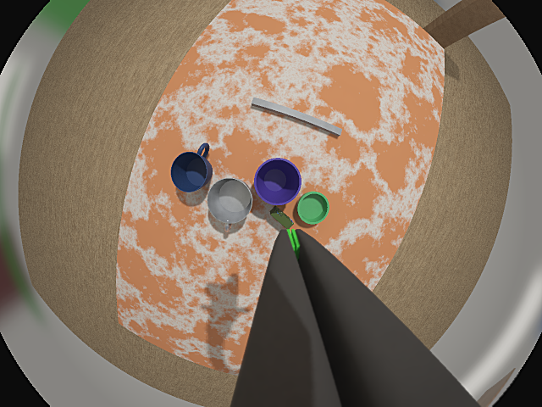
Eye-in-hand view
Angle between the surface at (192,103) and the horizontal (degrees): 0
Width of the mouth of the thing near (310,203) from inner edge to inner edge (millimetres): 66
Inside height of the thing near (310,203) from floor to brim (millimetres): 22
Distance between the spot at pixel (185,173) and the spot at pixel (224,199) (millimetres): 116
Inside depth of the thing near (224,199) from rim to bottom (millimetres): 73
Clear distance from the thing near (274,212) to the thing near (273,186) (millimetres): 17
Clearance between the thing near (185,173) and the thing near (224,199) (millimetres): 18
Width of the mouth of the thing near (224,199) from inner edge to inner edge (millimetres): 87
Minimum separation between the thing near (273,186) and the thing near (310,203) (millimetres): 28
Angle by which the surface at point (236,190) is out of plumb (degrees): 90
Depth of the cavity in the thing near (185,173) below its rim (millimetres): 67
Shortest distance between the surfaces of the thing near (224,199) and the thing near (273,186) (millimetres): 10
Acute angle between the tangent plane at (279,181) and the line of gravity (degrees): 90
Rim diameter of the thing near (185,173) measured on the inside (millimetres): 80
